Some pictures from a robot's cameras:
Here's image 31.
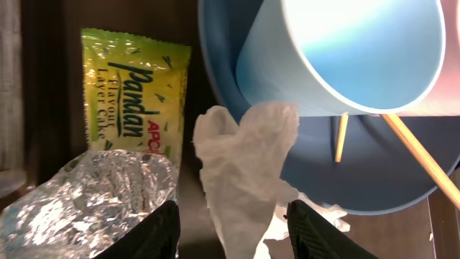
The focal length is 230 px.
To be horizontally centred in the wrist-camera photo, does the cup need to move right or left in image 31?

Left.

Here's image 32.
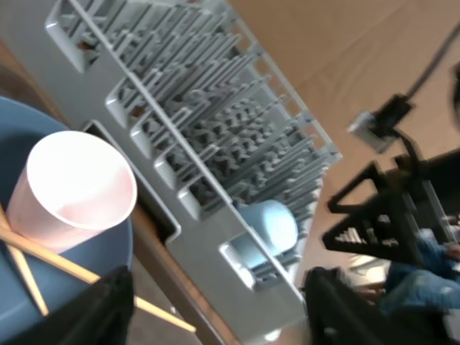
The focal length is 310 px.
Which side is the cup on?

Left.

